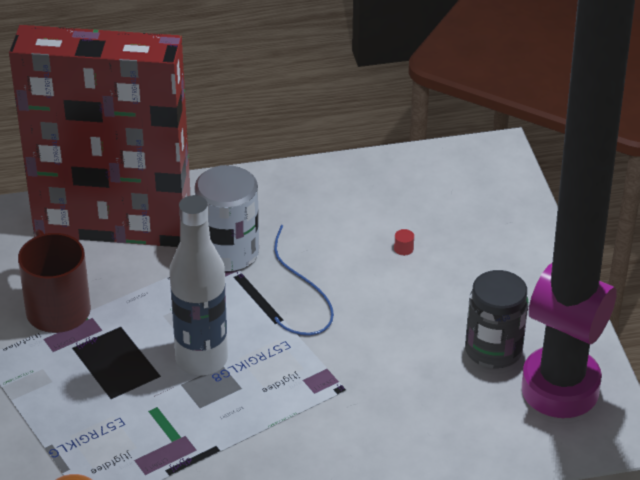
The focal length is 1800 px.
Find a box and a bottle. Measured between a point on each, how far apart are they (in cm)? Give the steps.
Box: at (102, 132), depth ≈ 206.9 cm
Bottle: at (198, 294), depth ≈ 193.8 cm
Difference across the image ≈ 21.8 cm
Depth difference = 206.9 - 193.8 = 13.1 cm
Total distance = sqrt(difference across the image^2 + depth difference^2) = sqrt(21.8^2 + 13.1^2) = 25.4 cm
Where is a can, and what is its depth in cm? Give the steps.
Location: (231, 213)
Edges: (219, 166), (251, 262)
Size in the image = sqrt((251 - 219)^2 + (262 - 166)^2) = 101 px
Real size ≈ 12.2 cm
Distance from the camera = focal length * real size / size in the image = 1800 * 12.2 / 101 = 217.4 cm
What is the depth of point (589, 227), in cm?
180.1
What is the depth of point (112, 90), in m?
2.025
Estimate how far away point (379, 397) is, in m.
2.004
